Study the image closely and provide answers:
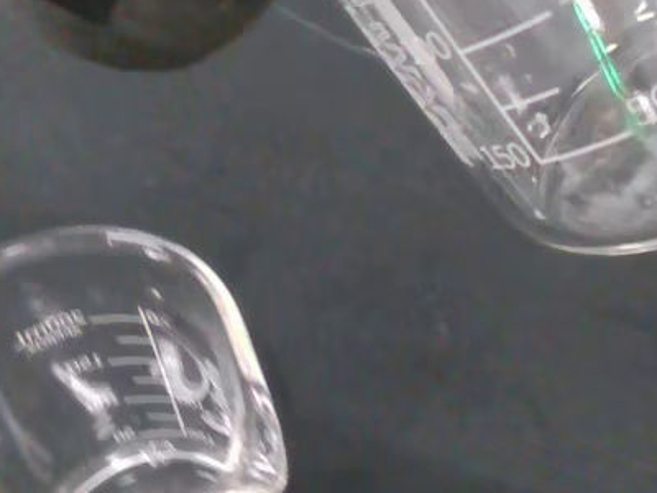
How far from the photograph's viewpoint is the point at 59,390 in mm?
290

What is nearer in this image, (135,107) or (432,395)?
(432,395)

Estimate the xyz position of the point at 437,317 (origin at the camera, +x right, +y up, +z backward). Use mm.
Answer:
(33, -22, -303)

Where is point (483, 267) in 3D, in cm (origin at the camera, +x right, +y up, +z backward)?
(4.9, -0.6, -31.3)

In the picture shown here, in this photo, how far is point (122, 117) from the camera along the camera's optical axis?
0.367 metres

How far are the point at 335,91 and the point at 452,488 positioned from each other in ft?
0.525

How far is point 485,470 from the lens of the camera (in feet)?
0.892

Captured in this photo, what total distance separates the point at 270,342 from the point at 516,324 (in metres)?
0.074

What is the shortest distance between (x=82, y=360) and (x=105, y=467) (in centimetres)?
3.1

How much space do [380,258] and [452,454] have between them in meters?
0.070

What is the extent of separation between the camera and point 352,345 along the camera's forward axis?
299mm

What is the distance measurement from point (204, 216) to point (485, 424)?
0.385ft

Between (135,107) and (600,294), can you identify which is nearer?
(600,294)

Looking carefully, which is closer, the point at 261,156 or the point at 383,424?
the point at 383,424

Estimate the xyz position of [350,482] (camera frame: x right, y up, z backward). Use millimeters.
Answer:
(6, -63, -273)

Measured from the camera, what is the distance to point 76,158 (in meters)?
0.356

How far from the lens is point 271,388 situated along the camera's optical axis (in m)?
0.293

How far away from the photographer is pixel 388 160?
34.5cm

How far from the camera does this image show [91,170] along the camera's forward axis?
0.351m

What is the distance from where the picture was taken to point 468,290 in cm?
30.9

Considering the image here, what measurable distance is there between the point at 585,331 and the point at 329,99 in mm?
129
